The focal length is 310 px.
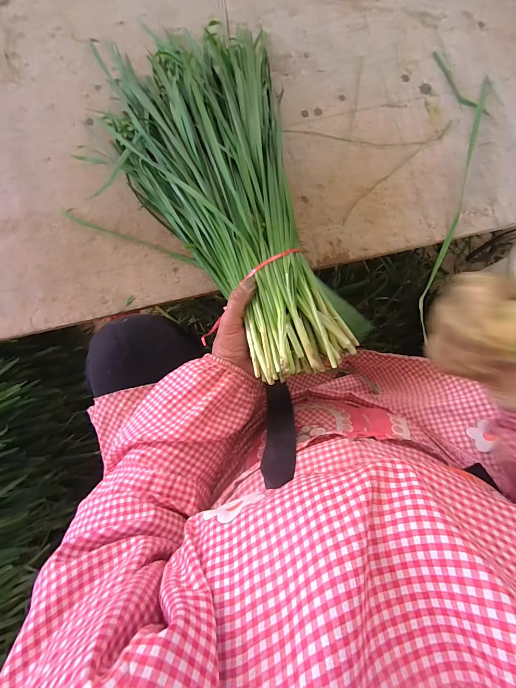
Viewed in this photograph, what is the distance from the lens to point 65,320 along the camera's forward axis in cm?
40.5

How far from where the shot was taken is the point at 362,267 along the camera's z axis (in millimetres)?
651

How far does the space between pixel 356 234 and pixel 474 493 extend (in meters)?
0.327

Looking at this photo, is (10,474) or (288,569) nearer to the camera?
(288,569)

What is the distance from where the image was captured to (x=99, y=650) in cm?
13.1

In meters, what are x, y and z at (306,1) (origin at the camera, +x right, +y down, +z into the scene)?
(0.070, -0.498, 0.456)

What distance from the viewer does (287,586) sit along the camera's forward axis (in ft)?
0.521

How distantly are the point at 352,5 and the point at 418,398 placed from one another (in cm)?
56.8

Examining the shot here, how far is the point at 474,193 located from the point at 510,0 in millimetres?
289

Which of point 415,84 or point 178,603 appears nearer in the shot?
point 178,603

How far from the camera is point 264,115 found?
37.2cm

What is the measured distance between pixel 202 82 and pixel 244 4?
0.675 feet

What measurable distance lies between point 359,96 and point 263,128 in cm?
18.7

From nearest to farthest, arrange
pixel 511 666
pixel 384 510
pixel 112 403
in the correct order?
pixel 511 666 < pixel 384 510 < pixel 112 403

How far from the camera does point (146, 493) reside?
27.5 cm

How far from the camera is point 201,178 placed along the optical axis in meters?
0.349

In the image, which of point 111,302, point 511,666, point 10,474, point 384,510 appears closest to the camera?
point 511,666

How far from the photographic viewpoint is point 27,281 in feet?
1.338

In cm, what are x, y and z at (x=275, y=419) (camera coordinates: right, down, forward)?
(2.0, 8.2, 34.1)

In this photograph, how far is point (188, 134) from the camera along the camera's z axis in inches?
14.10

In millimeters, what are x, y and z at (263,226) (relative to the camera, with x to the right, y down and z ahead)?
(6, -127, 339)

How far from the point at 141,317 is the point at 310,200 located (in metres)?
0.271
